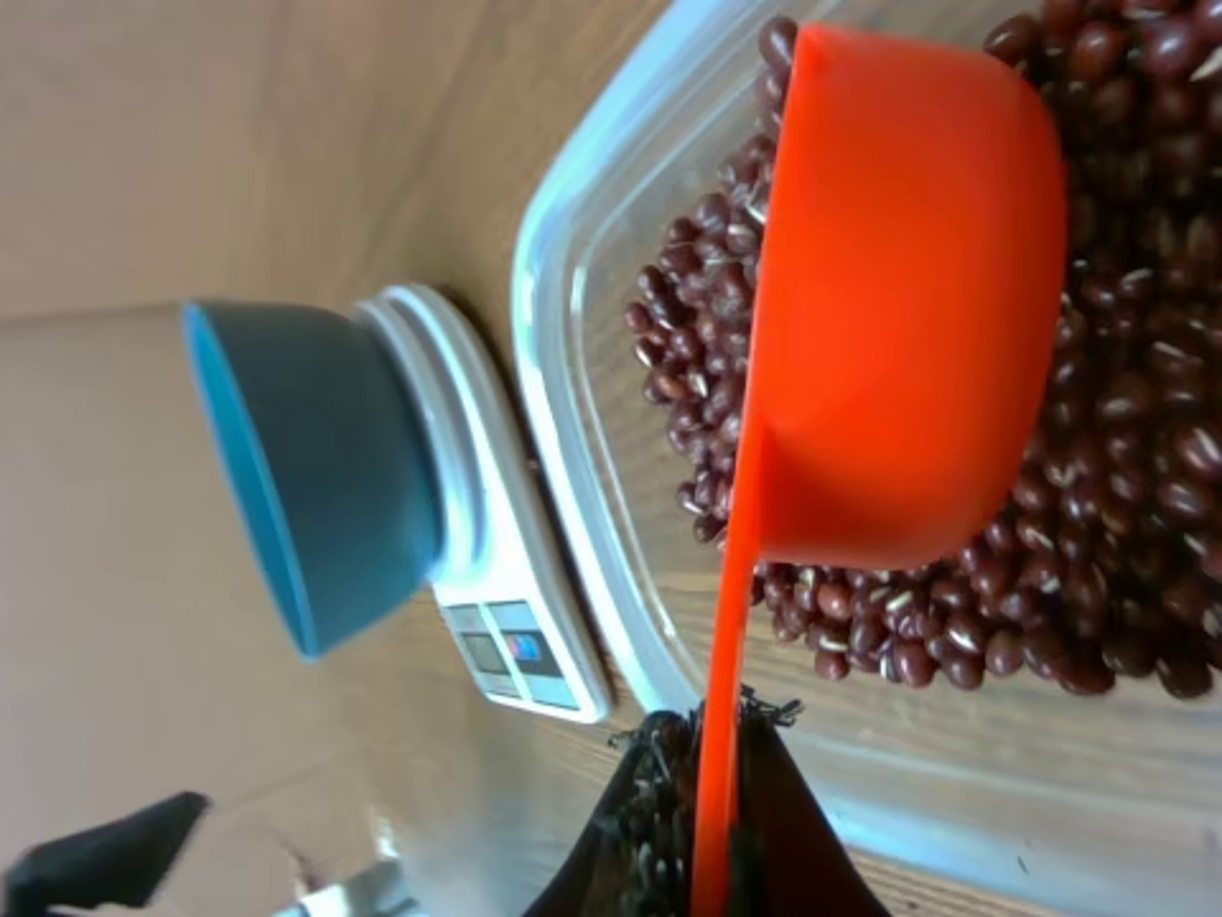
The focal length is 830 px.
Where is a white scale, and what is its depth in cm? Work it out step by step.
Position in the image: (512, 612)
Edge pixels: (400, 286), (544, 711)
Apparent span = √((544 − 400)² + (711 − 286)²) = 449 px
True span ≈ 21.2 cm
Distance = focal length × true span ÷ apparent span = 830 × 21.2 ÷ 449 = 39.2 cm
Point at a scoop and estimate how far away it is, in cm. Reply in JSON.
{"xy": [915, 233], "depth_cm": 9.1}
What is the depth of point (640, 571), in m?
0.315
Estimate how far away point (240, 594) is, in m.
1.022
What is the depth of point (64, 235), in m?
0.724
